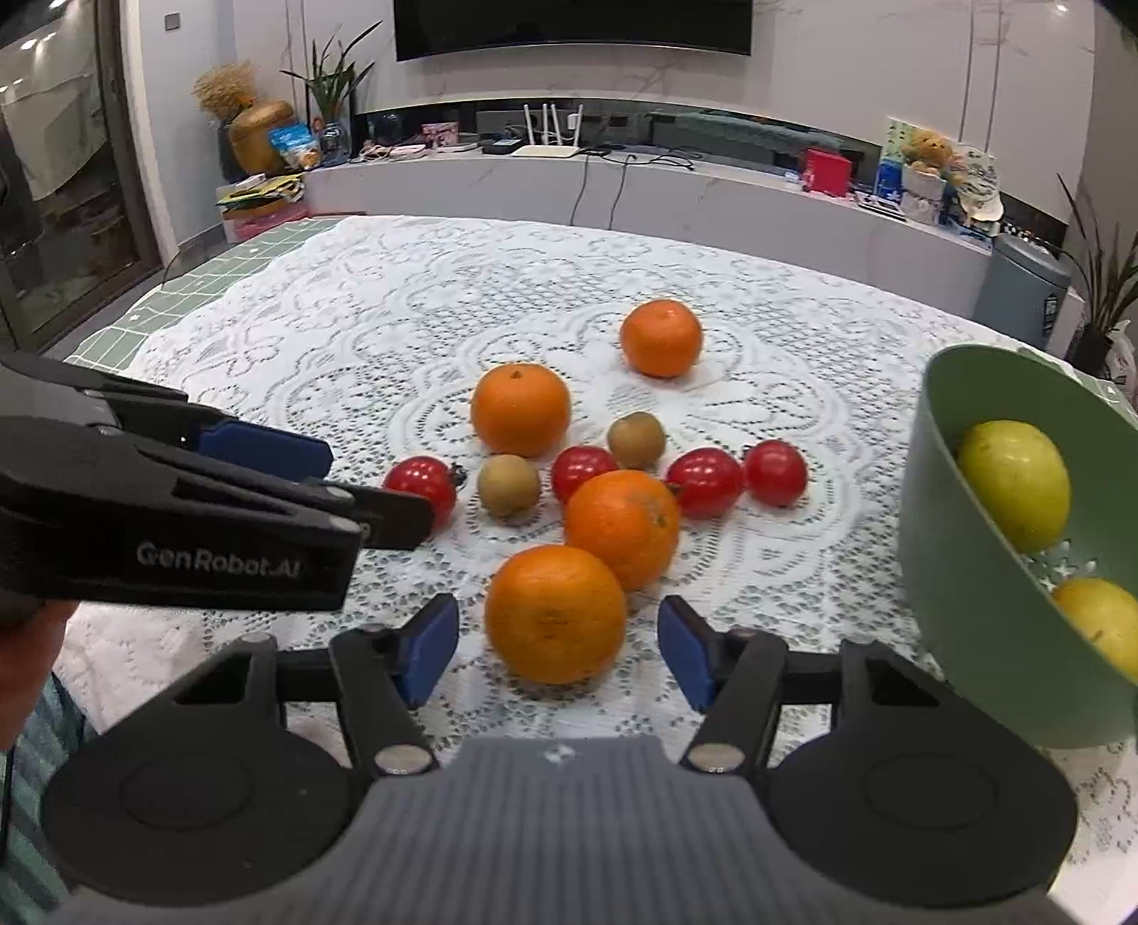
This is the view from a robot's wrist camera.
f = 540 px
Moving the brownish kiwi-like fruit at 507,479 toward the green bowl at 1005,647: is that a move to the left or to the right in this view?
Right.
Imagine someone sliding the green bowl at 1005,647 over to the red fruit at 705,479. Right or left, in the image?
Left.
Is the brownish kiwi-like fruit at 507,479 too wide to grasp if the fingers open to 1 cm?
Yes.
